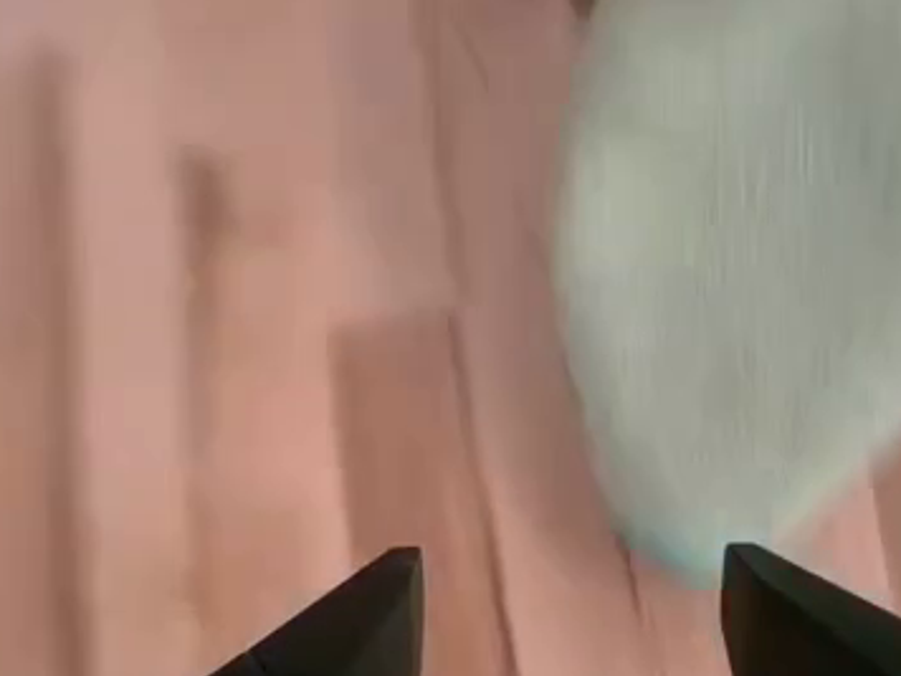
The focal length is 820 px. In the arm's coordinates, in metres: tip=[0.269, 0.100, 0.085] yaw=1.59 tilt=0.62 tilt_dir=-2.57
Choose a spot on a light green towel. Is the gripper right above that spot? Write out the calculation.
Light green towel: pixel (861, 148)
Going straight down, the gripper lands at: (679, 575)
Gap right in the image ~ 0.044 m
Gap up in the image ~ 0.093 m
Image right, in the arm's axes = (cos(yaw), sin(yaw)) = (cos(1.59), sin(1.59)) = (-0.019, 1.000)
Image up, in the arm's axes = (-sin(yaw), cos(yaw)) = (-1.000, -0.019)
Move = gap right * image right + gap up * image up = 0.044 * (-0.019, 1.000) + 0.093 * (-1.000, -0.019) = (-0.094, 0.042) m
Target = tip + move = (0.269, 0.100) + (-0.094, 0.042) = (0.175, 0.142) m
Distance to move = sqrt((-0.094)**2 + 0.042**2) = 0.103 m
Lined up (within 0.02 m)? 0.103 >= 0.02, so no
